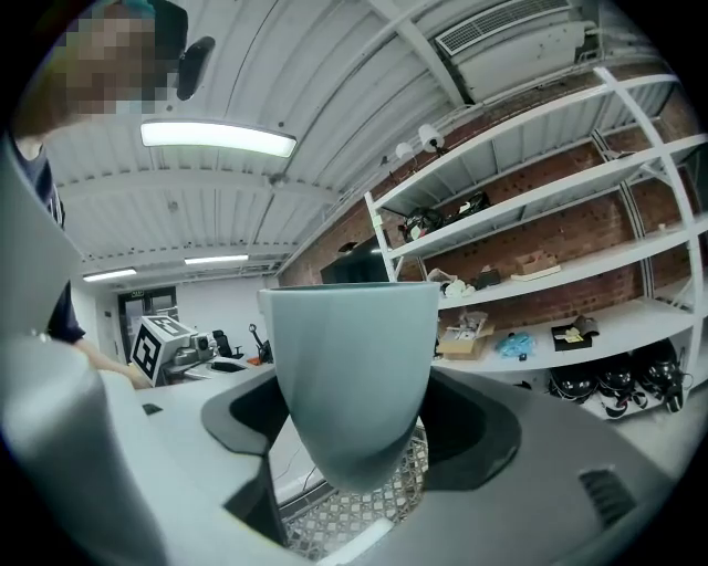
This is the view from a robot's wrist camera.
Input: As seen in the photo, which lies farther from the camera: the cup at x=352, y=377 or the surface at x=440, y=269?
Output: surface at x=440, y=269
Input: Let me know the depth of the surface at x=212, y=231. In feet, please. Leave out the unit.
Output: 7.4
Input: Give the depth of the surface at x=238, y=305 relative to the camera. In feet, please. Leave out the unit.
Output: 13.2
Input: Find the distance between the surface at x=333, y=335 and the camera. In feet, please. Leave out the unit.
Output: 0.2
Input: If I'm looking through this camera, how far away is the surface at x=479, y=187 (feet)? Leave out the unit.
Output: 3.6
